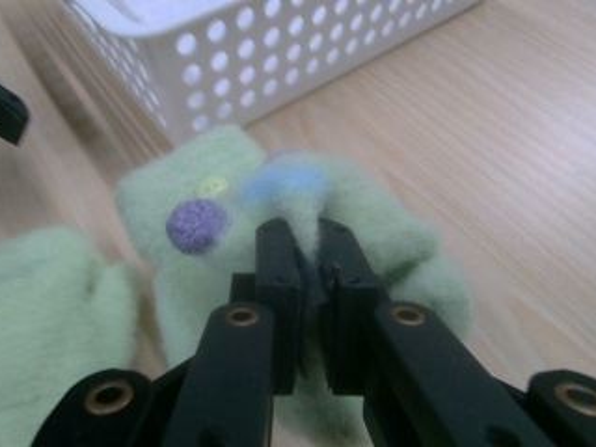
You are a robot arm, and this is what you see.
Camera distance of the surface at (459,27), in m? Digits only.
0.294
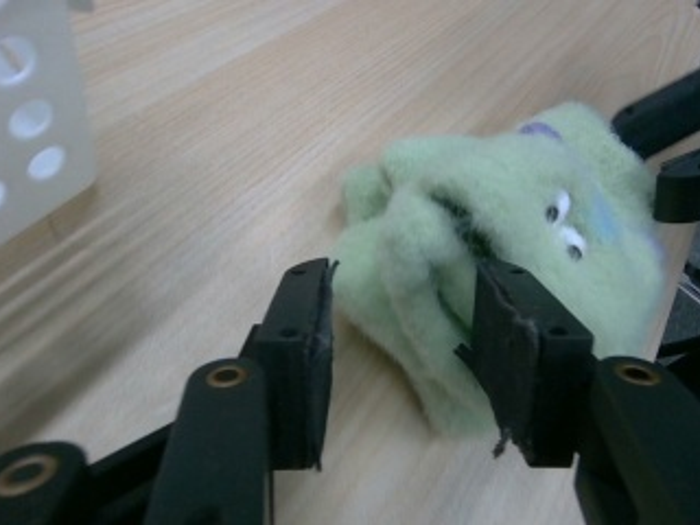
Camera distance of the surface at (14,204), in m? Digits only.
0.113
